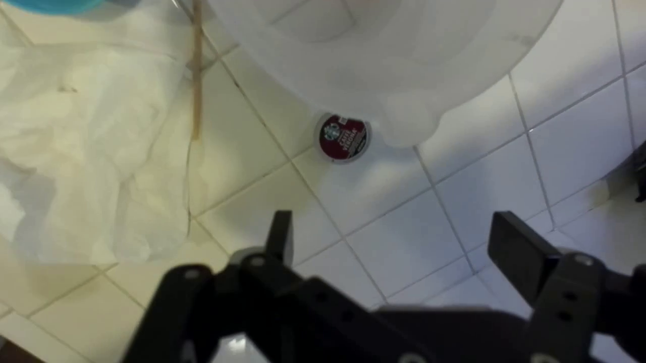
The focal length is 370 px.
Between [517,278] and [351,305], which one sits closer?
[351,305]

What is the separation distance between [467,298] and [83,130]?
0.459 meters

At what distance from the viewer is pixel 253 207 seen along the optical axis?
0.371 m

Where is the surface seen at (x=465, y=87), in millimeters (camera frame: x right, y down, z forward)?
(56, -38, 147)

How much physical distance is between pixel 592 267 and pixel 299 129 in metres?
0.265

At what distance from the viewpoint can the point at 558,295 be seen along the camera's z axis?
0.303 ft

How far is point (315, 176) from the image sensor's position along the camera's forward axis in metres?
0.368

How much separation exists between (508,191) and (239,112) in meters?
0.306

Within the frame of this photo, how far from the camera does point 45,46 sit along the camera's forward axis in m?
0.275

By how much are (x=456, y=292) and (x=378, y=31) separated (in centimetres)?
33.2

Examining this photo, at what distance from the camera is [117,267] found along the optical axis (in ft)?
1.226

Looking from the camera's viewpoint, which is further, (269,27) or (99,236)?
(99,236)

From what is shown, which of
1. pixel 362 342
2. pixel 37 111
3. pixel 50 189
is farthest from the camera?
pixel 50 189

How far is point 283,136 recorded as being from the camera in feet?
1.129

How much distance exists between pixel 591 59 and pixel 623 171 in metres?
0.157

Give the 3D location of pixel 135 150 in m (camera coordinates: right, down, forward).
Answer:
(-0.154, -0.026, 0.301)

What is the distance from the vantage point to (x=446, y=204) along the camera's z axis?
1.352 feet

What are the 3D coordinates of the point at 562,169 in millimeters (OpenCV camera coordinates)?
(269, -15, 419)

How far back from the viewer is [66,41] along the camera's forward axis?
28.1 cm

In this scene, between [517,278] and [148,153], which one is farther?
[148,153]

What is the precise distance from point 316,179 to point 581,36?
28.8 centimetres

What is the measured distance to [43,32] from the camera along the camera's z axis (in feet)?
0.906

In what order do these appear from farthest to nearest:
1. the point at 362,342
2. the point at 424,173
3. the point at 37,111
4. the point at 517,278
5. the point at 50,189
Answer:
1. the point at 424,173
2. the point at 50,189
3. the point at 37,111
4. the point at 517,278
5. the point at 362,342
